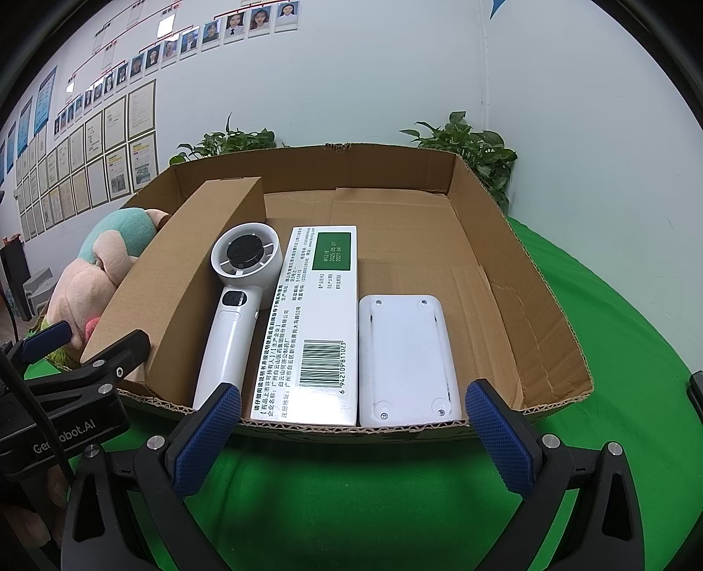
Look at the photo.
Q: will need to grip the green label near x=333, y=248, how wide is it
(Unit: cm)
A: Roughly 3.1 centimeters
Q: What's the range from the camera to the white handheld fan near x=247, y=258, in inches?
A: Roughly 7.9 inches
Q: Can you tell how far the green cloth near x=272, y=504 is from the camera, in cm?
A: Roughly 12.7 centimeters
